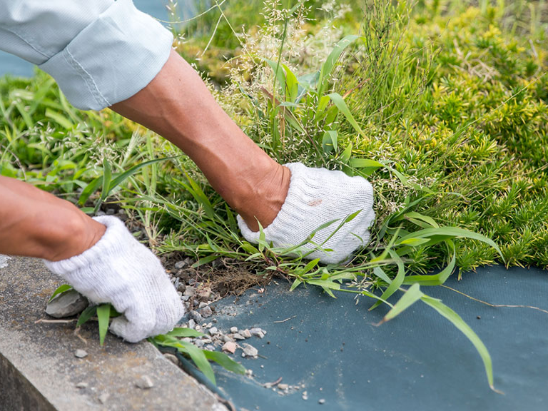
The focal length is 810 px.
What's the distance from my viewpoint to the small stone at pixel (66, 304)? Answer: 90.9 cm
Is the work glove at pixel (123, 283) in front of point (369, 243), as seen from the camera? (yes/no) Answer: yes
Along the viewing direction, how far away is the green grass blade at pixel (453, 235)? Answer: 95.6 cm
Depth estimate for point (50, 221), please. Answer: 79.4 cm
